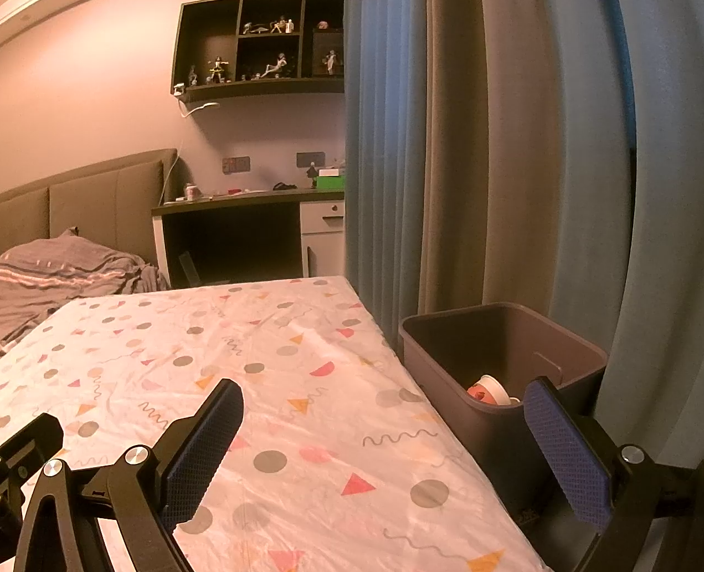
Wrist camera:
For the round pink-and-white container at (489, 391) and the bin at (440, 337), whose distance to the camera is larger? bin
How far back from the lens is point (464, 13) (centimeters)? 45.8
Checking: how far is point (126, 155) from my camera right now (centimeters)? 173.8
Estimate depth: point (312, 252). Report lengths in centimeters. 164.3
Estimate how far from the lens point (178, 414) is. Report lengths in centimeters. 34.9
